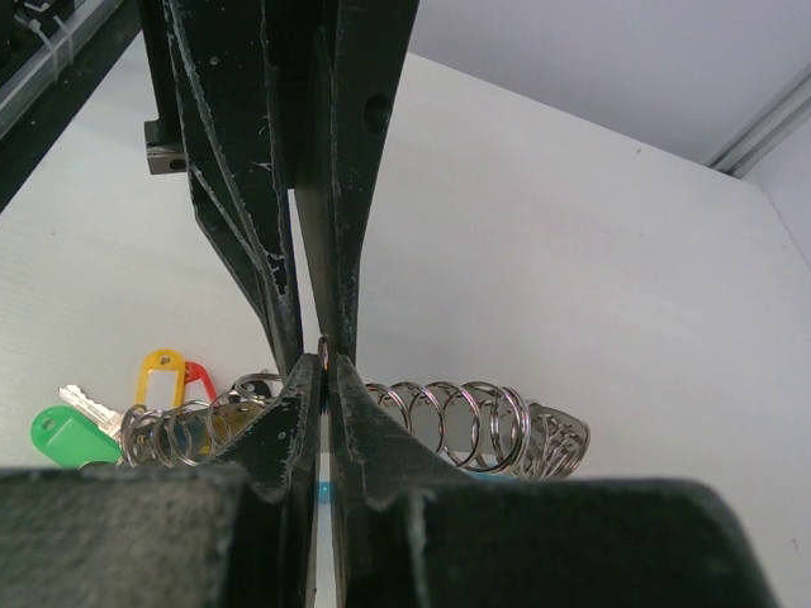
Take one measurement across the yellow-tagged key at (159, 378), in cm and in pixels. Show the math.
Actual size ≈ 2.3 cm
Edge pixels: (138, 378), (184, 378)
Size in the image = 184 − 138 = 46 px
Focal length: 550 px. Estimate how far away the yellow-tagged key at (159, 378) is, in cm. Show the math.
Distance = focal length × actual size ÷ size in the image = 550 × 2.3 ÷ 46 = 27.5 cm
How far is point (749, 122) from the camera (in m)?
0.65
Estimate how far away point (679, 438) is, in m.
0.36
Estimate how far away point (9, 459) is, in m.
0.24
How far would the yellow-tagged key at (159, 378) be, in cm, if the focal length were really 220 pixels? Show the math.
Distance = focal length × actual size ÷ size in the image = 220 × 2.3 ÷ 46 = 11.0 cm
